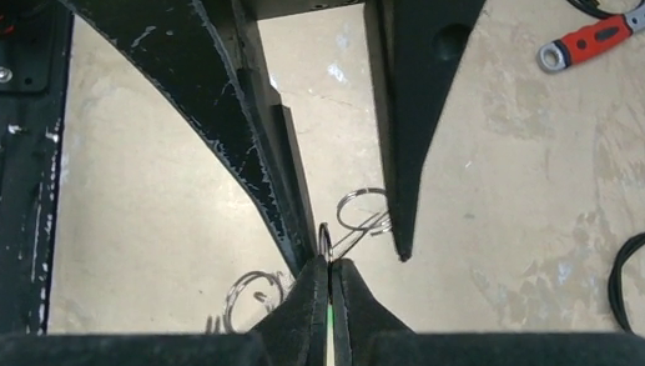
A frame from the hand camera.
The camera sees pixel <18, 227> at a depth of 44.4 cm.
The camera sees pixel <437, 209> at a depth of 52.2 cm.
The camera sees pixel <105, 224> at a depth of 46.1 cm.
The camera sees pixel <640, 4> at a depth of 64.9 cm.
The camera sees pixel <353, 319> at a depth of 9.3 cm.
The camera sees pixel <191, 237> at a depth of 47.2 cm.
